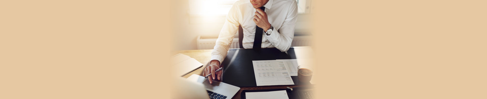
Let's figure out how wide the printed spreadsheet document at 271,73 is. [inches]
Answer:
6.6
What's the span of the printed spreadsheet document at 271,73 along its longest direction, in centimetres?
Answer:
25.8
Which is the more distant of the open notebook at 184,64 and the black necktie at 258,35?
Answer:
black necktie
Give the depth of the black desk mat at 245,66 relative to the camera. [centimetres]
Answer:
181.2
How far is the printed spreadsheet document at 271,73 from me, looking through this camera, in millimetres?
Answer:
1687
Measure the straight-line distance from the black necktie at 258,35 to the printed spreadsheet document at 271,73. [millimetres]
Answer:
599
